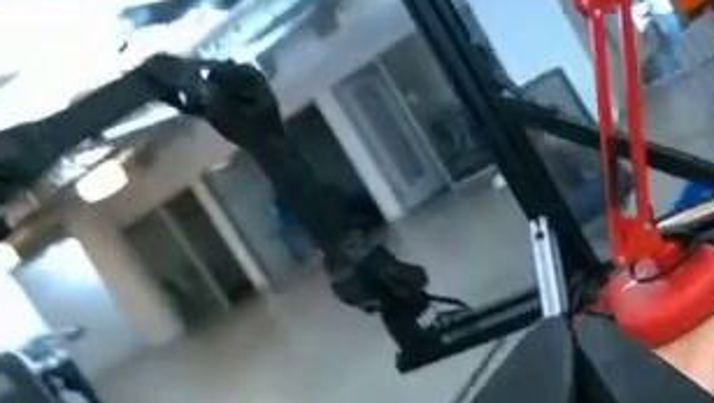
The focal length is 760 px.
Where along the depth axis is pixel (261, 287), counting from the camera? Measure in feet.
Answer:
about 16.2 ft
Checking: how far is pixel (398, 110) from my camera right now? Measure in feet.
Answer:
about 16.2 ft
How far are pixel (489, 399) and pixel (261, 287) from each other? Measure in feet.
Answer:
about 16.2 ft
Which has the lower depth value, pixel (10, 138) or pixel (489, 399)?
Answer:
pixel (489, 399)
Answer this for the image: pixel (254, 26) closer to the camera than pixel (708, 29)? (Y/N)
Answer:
N
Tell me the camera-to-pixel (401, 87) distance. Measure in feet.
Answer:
about 16.1 ft
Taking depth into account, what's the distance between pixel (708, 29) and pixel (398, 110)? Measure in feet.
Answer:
about 7.7 ft
